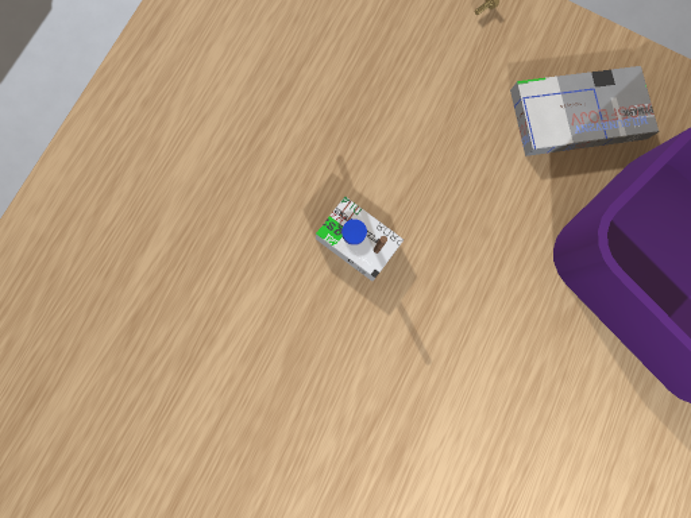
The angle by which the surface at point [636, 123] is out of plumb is 90 degrees.
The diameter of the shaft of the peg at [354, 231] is 0.8 inches.
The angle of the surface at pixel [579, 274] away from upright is 0 degrees.
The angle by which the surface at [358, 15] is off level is 0 degrees.
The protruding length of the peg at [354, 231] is 0.3 inches.
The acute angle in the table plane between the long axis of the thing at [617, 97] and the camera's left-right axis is 9 degrees.
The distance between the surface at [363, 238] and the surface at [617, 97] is 11.2 inches.
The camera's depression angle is 80 degrees.
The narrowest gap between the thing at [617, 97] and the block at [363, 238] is 6.0 inches.
